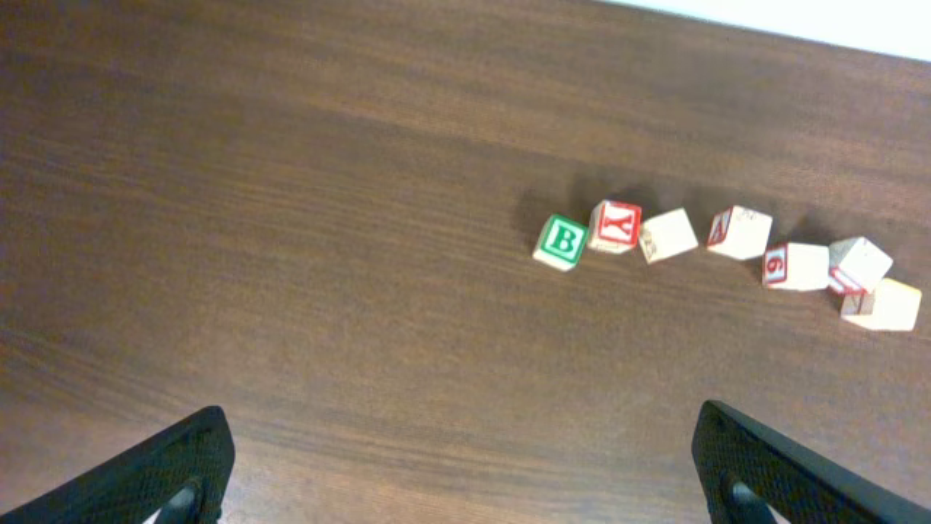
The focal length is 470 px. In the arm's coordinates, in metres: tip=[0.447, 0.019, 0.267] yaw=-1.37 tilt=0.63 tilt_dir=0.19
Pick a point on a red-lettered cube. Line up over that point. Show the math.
Red-lettered cube: pixel (613, 226)
Where the gripper would land: (462, 369)
Error right in the picture ≈ 0.111 m
Error up in the picture ≈ 0.106 m
Picture right, in the arm's axes = (cos(yaw), sin(yaw)) = (cos(-1.37), sin(-1.37)) = (0.199, -0.980)
Picture up, in the arm's axes = (-sin(yaw), cos(yaw)) = (0.980, 0.199)
Move = error right * picture right + error up * picture up = 0.111 * (0.199, -0.980) + 0.106 * (0.980, 0.199) = (0.126, -0.088) m
New position = tip + move = (0.447, 0.019) + (0.126, -0.088) = (0.573, -0.069) m
Length of the move = sqrt(0.126^2 + (-0.088)^2) = 0.154 m
Lined up to begin with (within 0.02 m)? 0.154 >= 0.02, so no
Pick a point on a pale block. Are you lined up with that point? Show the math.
Pale block: pixel (666, 235)
Where the gripper would land: (462, 369)
Error right in the picture ≈ 0.151 m
Error up in the picture ≈ 0.100 m
Picture right, in the arm's axes = (cos(yaw), sin(yaw)) = (cos(-1.37), sin(-1.37)) = (0.199, -0.980)
Picture up, in the arm's axes = (-sin(yaw), cos(yaw)) = (0.980, 0.199)
Move = error right * picture right + error up * picture up = 0.151 * (0.199, -0.980) + 0.100 * (0.980, 0.199) = (0.128, -0.128) m
New position = tip + move = (0.447, 0.019) + (0.128, -0.128) = (0.575, -0.109) m
Length of the move = sqrt(0.128^2 + (-0.128)^2) = 0.181 m
Lined up (within 0.02 m)? 0.181 >= 0.02, so no
